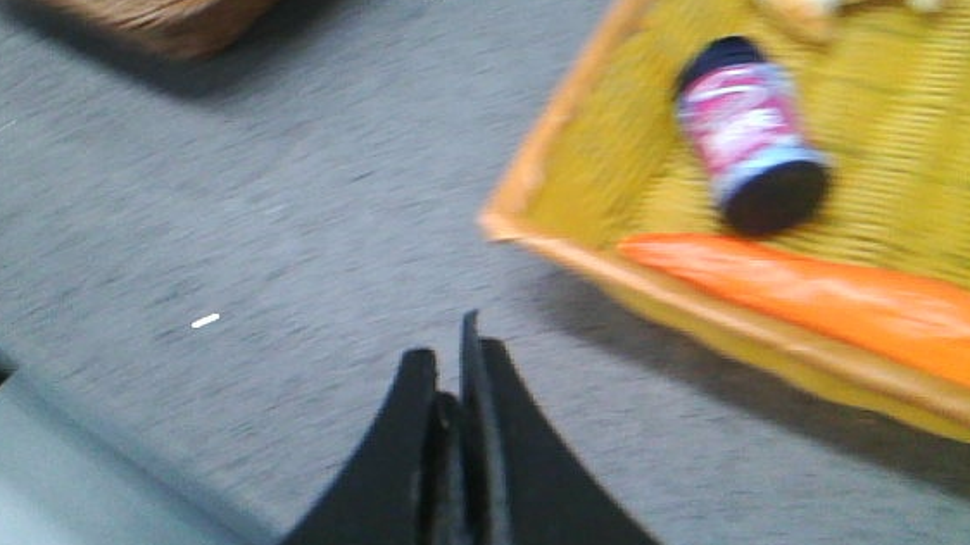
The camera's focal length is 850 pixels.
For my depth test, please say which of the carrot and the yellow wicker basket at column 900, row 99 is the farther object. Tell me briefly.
The yellow wicker basket.
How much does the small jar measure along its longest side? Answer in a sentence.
It's about 86 millimetres long.
